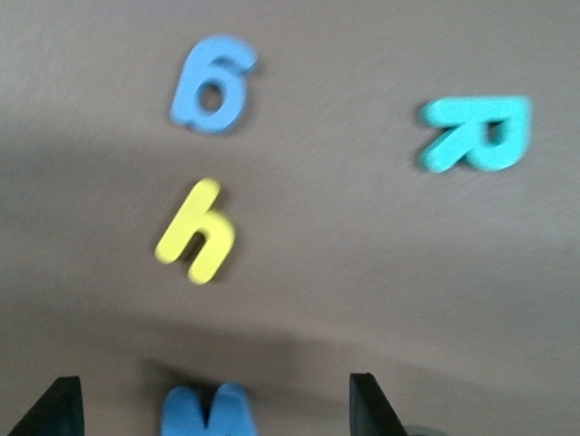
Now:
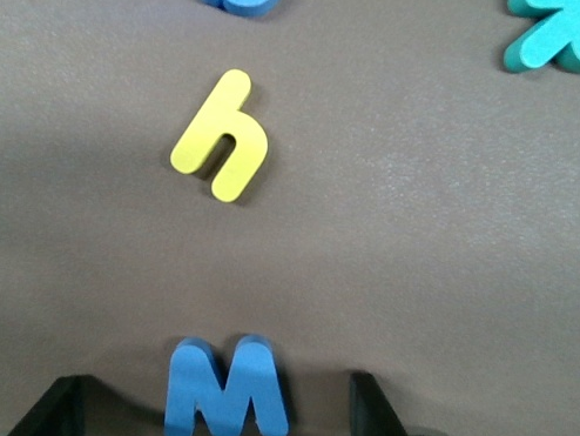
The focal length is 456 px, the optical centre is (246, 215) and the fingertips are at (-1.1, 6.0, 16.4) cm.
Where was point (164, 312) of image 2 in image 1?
[157, 367]
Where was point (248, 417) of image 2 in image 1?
out of view
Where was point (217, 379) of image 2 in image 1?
[202, 416]
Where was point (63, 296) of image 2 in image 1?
[76, 357]
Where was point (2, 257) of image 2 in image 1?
[27, 328]
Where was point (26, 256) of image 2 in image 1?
[45, 326]
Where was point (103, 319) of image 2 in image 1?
[108, 374]
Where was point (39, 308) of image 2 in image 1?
[57, 367]
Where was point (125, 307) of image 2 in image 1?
[125, 364]
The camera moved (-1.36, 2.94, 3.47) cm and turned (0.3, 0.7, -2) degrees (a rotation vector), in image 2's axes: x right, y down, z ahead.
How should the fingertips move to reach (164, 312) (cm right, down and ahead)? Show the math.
Same point in image 1: (157, 367)
Lens distortion: small
Without the rotation = (157, 367) rotated by (-0.3, -0.7, 2) degrees = (146, 367)
Disparity in y = 367 - 312 = 55 px
Pixels from centre = 367 - 215 = 152 px
Depth = (focal length × move down - pixels from centre × move ahead) / disparity = (456 × 2.94 - 152 × 3.47) / 55 = (1340.64 - 527.44) / 55 = 813.2 / 55 = 14.8 cm
Right of the camera = (x - centre x) × depth / focal length = (164 - 246) × 14.8 / 456 = -2.7 cm
Down from the camera = (y - centre y) × depth / focal length = (312 - 215) × 14.8 / 456 = 3.1 cm
From the fingertips = (right, down, depth) - fingertips = (-2.7, 3.1, 14.8) - (-1.1, 6.0, 16.4) = (-1.6, -2.9, -1.6) cm
Would closing now pinch that exact spot? no
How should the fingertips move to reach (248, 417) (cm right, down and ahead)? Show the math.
Same point in image 1: out of view, so can't triangulate
Estimated depth ≈ 14.7 cm
Right of the camera = (x - centre x) × depth / focal length = (248 - 246) × 14.7 / 456 = 0.1 cm
Down from the camera = (y - centre y) × depth / focal length = (417 - 215) × 14.7 / 456 = 6.5 cm
From the fingertips = (right, down, depth) - fingertips = (0.1, 6.5, 14.7) - (-1.1, 6.0, 16.4) = (1.2, 0.5, -1.7) cm
Would closing now pinch that exact spot? yes
